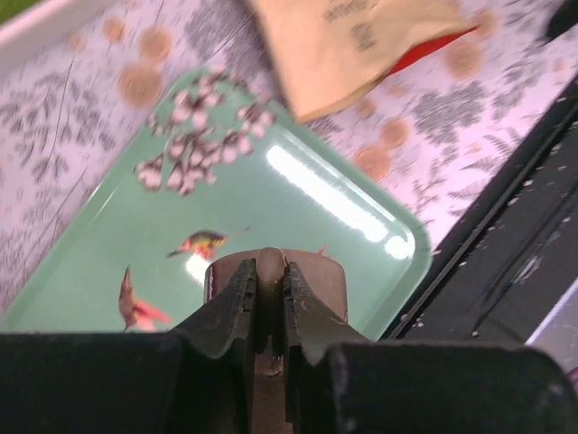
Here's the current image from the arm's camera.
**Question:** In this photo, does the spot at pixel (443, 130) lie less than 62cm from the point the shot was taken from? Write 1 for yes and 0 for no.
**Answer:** 1

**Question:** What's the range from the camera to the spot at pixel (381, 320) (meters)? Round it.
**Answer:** Somewhere near 0.40m.

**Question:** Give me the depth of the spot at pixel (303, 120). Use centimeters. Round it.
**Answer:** Maybe 36cm.

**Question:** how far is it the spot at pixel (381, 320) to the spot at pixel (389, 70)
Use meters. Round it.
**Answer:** Straight line: 0.25m.

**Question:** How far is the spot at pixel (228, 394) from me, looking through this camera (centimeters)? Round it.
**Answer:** The camera is 7cm from the spot at pixel (228, 394).

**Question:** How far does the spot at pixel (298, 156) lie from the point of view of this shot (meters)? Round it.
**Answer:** 0.38m or so.

